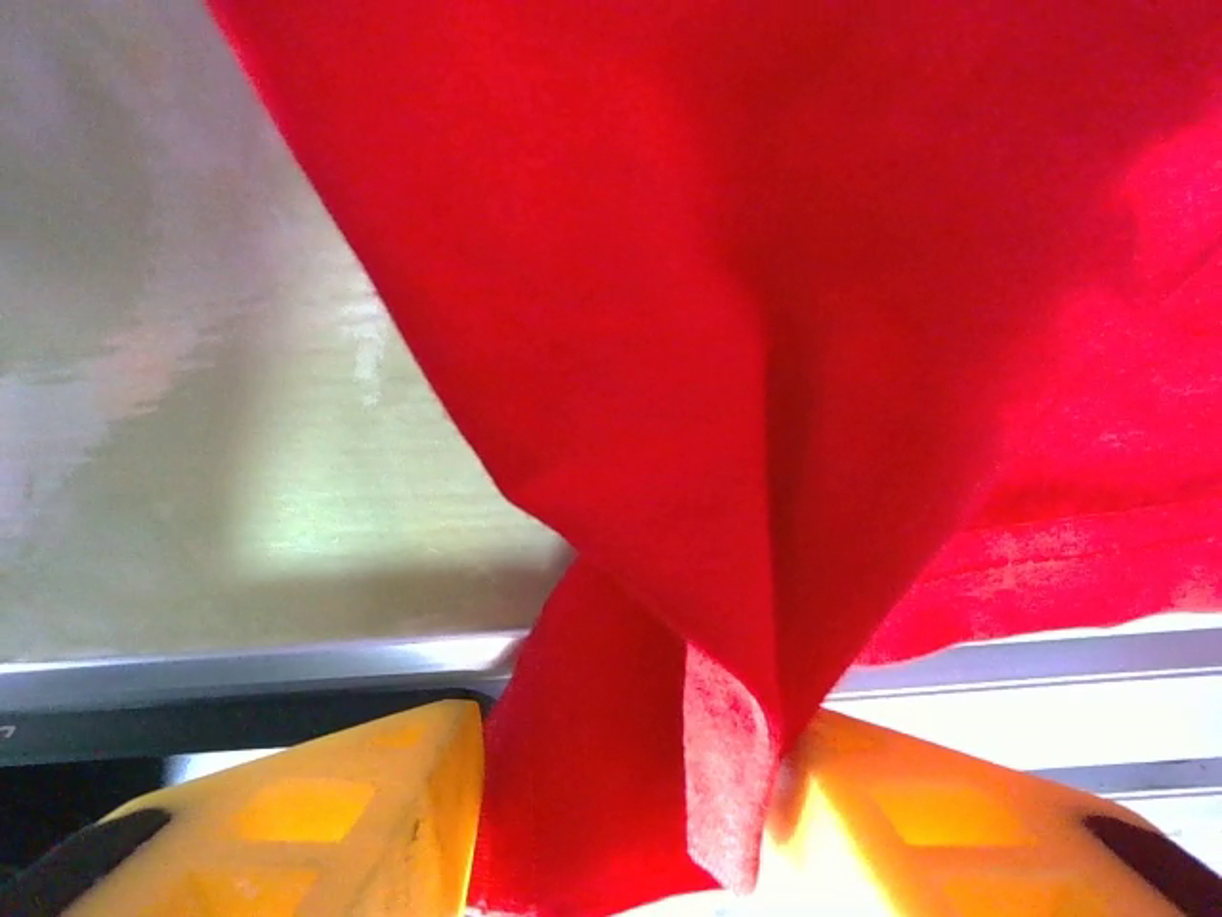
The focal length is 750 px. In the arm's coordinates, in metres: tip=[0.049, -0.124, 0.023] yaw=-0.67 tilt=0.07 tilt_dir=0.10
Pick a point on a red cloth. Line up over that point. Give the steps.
Red cloth: at (783, 295)
Going straight down, the gripper lands at: (619, 681)
Error right in the picture ≈ 0.018 m
Error up in the picture ≈ 0.048 m
Picture right, in the arm's axes = (cos(yaw), sin(yaw)) = (cos(-0.67), sin(-0.67)) = (0.784, -0.621)
Picture up, in the arm's axes = (-sin(yaw), cos(yaw)) = (0.621, 0.784)
Move = error right * picture right + error up * picture up = 0.018 * (0.784, -0.621) + 0.048 * (0.621, 0.784) = (0.044, 0.026) m
Target = tip + move = (0.049, -0.124) + (0.044, 0.026) = (0.093, -0.098) m
Length of the move = sqrt(0.044^2 + 0.026^2) = 0.051 m
Lined up already (within 0.02 m)? 0.051 >= 0.02, so no
